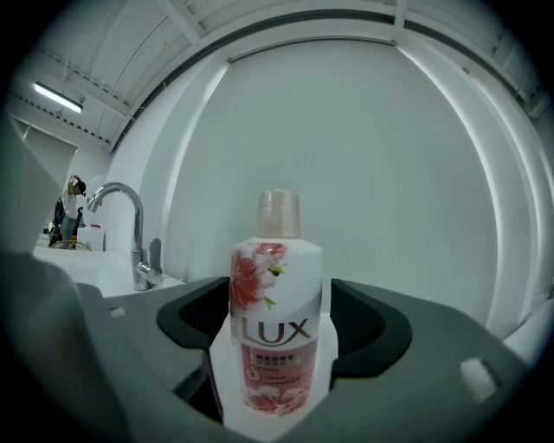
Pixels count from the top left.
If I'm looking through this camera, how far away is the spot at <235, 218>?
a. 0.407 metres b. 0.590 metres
a

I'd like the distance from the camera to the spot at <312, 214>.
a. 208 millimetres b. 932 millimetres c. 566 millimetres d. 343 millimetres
d

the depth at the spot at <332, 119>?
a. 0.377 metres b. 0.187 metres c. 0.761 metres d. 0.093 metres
a

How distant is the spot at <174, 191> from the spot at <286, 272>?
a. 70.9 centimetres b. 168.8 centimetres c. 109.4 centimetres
a

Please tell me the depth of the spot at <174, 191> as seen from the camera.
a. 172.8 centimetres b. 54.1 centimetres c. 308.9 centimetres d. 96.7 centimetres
b

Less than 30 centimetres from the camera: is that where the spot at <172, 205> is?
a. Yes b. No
b

